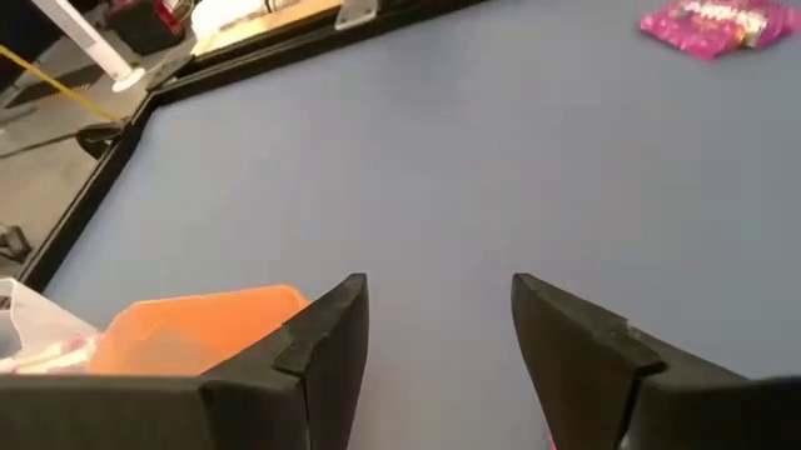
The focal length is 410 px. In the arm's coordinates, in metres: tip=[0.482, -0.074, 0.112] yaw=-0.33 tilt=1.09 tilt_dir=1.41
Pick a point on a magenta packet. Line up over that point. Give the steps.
Magenta packet: at (705, 26)
Spot straight below the gripper: (501, 418)
Error right in the picture ≈ 0.188 m
Error up in the picture ≈ 0.242 m
Picture right, in the arm's axes = (cos(yaw), sin(yaw)) = (cos(-0.33), sin(-0.33)) = (0.946, -0.324)
Picture up, in the arm's axes = (-sin(yaw), cos(yaw)) = (0.324, 0.946)
Move = error right × picture right + error up × picture up = 0.188 × (0.946, -0.324) + 0.242 × (0.324, 0.946) = (0.256, 0.168) m
Goal = tip + move = (0.482, -0.074) + (0.256, 0.168) = (0.738, 0.094) m
Distance to move = √(0.256² + 0.168²) = 0.306 m
Lined up already (within 0.02 m)? 0.306 ≥ 0.02, so no
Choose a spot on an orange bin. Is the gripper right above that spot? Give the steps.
Orange bin: at (170, 336)
Spot straight below the gripper: (501, 418)
Error right in the picture ≈ -0.179 m
Error up in the picture ≈ 0.051 m
Picture right, in the arm's axes = (cos(yaw), sin(yaw)) = (cos(-0.33), sin(-0.33)) = (0.946, -0.324)
Picture up, in the arm's axes = (-sin(yaw), cos(yaw)) = (0.324, 0.946)
Move = error right × picture right + error up × picture up = -0.179 × (0.946, -0.324) + 0.051 × (0.324, 0.946) = (-0.153, 0.106) m
Goal = tip + move = (0.482, -0.074) + (-0.153, 0.106) = (0.329, 0.032) m
Distance to move = √((-0.153)² + 0.106²) = 0.186 m
Lined up (within 0.02 m)? 0.186 ≥ 0.02, so no
